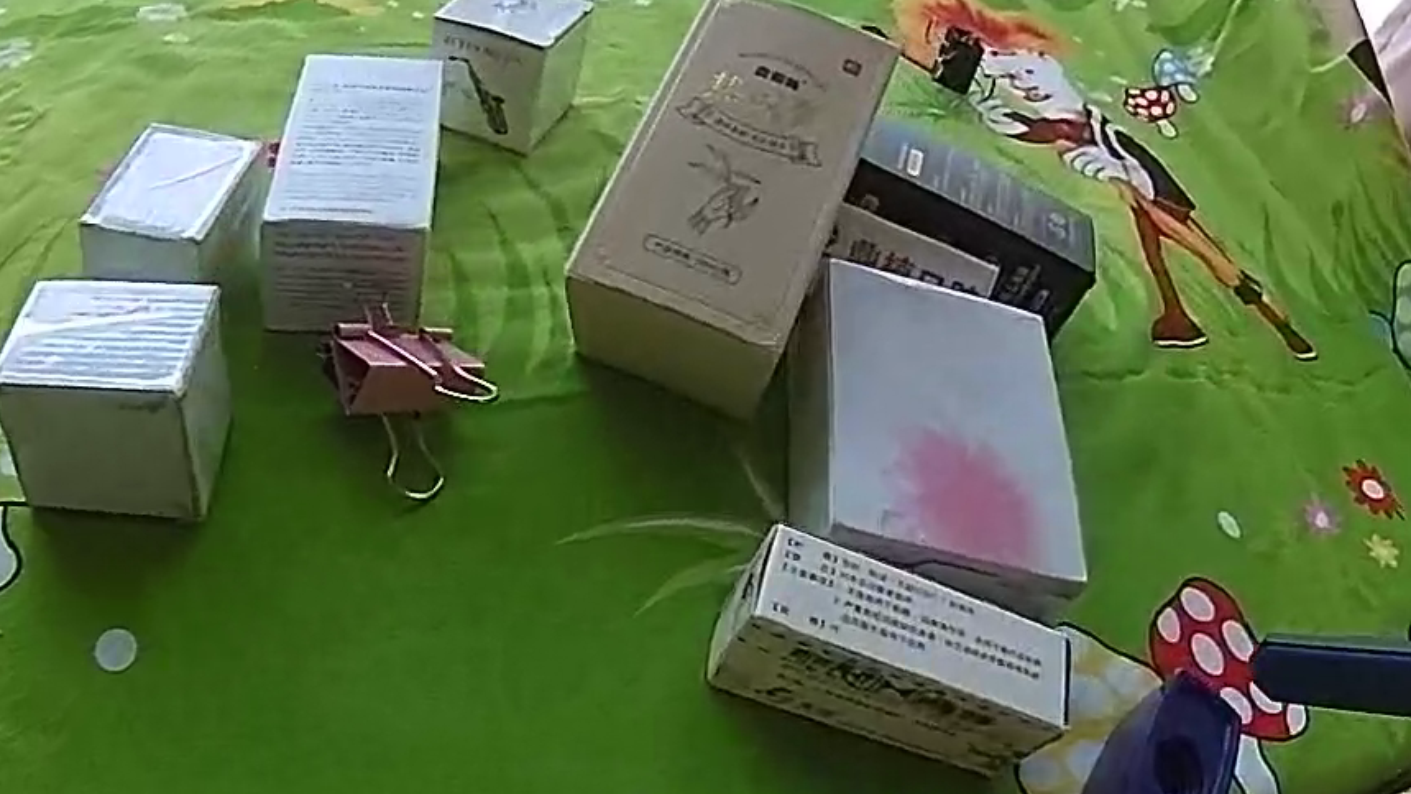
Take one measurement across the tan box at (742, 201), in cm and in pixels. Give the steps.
Actual span ~ 5.0 cm
Opposite edges: (624, 154), (827, 235)
Span in pixels = sqrt((827 - 624)**2 + (235 - 154)**2) = 219 px
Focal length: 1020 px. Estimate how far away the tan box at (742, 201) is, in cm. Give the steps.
Distance = focal length * actual span / span in pixels = 1020 * 5.0 / 219 = 23.3 cm
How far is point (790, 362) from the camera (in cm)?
27.0
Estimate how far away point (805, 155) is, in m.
0.22
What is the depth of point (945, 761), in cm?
22.0
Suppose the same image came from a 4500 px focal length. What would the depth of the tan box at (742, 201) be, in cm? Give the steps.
Distance = focal length * actual span / span in pixels = 4500 * 5.0 / 219 = 102.7 cm
